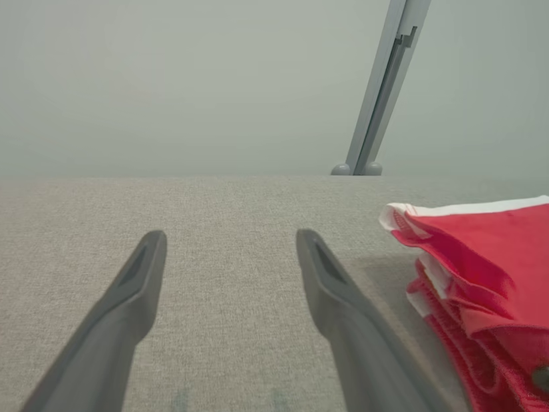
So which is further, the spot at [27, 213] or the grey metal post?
The grey metal post

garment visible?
Yes

